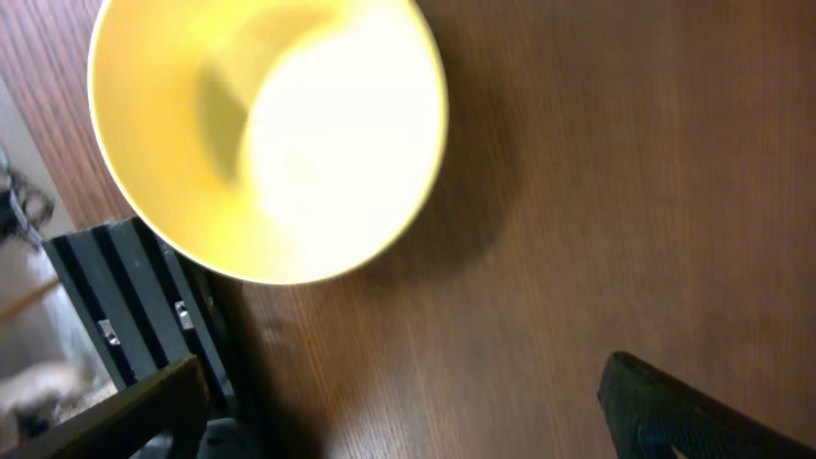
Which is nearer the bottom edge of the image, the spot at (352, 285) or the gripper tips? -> The gripper tips.
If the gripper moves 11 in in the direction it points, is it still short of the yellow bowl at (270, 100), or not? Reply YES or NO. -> NO.
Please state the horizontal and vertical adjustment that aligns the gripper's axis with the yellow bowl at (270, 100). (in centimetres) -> left: 5.9 / up: 4.4
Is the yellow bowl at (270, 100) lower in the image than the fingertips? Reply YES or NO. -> NO.
